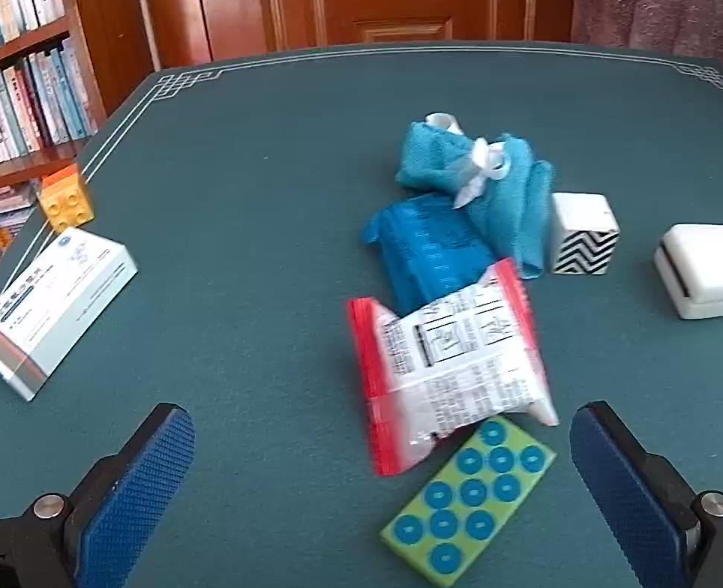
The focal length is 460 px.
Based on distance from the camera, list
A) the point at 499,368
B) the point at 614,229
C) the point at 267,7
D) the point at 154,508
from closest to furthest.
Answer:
the point at 154,508
the point at 499,368
the point at 614,229
the point at 267,7

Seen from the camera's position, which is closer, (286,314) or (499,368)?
(499,368)

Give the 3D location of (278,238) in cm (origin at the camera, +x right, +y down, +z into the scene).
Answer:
(-4.7, -3.1, 25.7)

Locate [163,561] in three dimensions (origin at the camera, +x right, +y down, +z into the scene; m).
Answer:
(-0.075, 0.100, 0.140)

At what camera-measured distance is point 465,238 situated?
0.705 ft

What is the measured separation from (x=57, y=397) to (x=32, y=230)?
0.172 metres

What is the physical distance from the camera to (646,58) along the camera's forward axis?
17.45 inches

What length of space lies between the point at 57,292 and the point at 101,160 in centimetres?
19.5

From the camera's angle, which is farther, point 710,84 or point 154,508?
point 710,84

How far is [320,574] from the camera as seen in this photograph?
137mm

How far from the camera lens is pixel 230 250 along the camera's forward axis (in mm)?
254

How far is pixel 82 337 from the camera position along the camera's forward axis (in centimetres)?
21.8

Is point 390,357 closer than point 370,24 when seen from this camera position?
Yes

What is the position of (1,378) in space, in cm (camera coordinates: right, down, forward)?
(-20.4, 5.0, 20.0)

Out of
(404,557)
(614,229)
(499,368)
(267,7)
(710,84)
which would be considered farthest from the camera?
(267,7)

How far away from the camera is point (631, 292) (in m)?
0.207

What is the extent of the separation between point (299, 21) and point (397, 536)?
87.2 cm

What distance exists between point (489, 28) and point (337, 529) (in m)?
0.906

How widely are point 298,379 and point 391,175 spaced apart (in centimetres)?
15.5

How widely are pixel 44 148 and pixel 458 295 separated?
98.1cm

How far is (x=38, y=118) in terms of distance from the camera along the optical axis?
0.725 m

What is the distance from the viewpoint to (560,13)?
732 millimetres

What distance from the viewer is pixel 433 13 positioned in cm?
75.5
